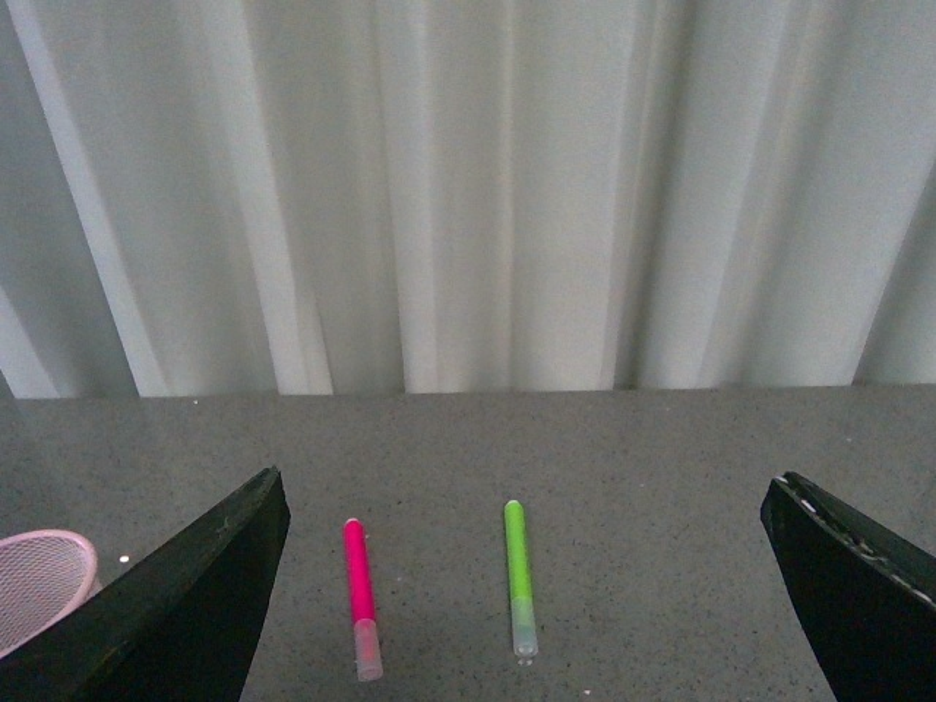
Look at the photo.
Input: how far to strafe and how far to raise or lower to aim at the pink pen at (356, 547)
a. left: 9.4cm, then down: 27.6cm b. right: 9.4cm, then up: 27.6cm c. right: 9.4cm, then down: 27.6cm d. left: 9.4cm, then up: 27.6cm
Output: a
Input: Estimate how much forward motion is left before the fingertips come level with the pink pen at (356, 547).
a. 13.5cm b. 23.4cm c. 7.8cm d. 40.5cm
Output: b
